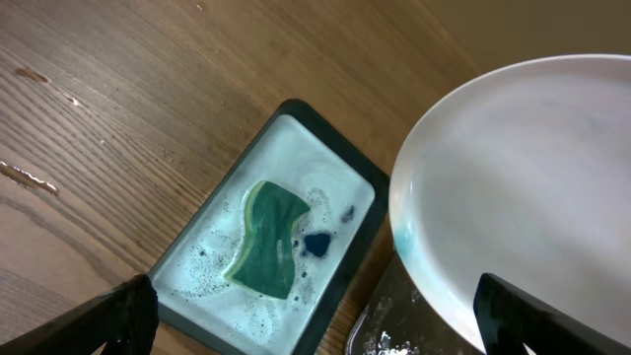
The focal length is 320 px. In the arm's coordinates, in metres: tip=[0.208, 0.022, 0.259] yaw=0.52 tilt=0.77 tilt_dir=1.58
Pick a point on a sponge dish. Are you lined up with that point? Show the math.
Sponge dish: at (197, 266)
Where the gripper would land if it went straight down: (202, 255)
Gap right in the image ≈ -0.004 m
Gap up in the image ≈ -0.011 m
Image right, in the arm's axes = (cos(yaw), sin(yaw)) = (cos(0.52), sin(0.52)) = (0.868, 0.497)
Image up, in the arm's axes = (-sin(yaw), cos(yaw)) = (-0.497, 0.868)
Move = gap right * image right + gap up * image up = -0.004 * (0.868, 0.497) + (-0.011) * (-0.497, 0.868) = (0.002, -0.012) m
New position = tip + move = (0.208, 0.022) + (0.002, -0.012) = (0.210, 0.010) m
Distance to move = sqrt(0.002^2 + (-0.012)^2) = 0.012 m
Lined up (within 0.02 m)? 0.012 < 0.02, so yes
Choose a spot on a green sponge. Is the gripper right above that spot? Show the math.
Green sponge: at (266, 237)
Where the gripper would land if it went straight down: (202, 255)
Gap right in the image ≈ 0.067 m
Gap up in the image ≈ 0.020 m
Image right, in the arm's axes = (cos(yaw), sin(yaw)) = (cos(0.52), sin(0.52)) = (0.868, 0.497)
Image up, in the arm's axes = (-sin(yaw), cos(yaw)) = (-0.497, 0.868)
Move = gap right * image right + gap up * image up = 0.067 * (0.868, 0.497) + 0.020 * (-0.497, 0.868) = (0.048, 0.051) m
New position = tip + move = (0.208, 0.022) + (0.048, 0.051) = (0.256, 0.073) m
Distance to move = sqrt(0.048^2 + 0.051^2) = 0.070 m
Lined up (within 0.02 m)? 0.070 >= 0.02, so no
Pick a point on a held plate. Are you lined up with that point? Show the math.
Held plate: at (533, 187)
Where the gripper would land if it went straight down: (202, 255)
Gap right in the image ≈ 0.155 m
Gap up in the image ≈ 0.047 m
Image right, in the arm's axes = (cos(yaw), sin(yaw)) = (cos(0.52), sin(0.52)) = (0.868, 0.497)
Image up, in the arm's axes = (-sin(yaw), cos(yaw)) = (-0.497, 0.868)
Move = gap right * image right + gap up * image up = 0.155 * (0.868, 0.497) + 0.047 * (-0.497, 0.868) = (0.111, 0.118) m
New position = tip + move = (0.208, 0.022) + (0.111, 0.118) = (0.319, 0.140) m
Distance to move = sqrt(0.111^2 + 0.118^2) = 0.162 m
Lined up (within 0.02 m)? 0.162 >= 0.02, so no
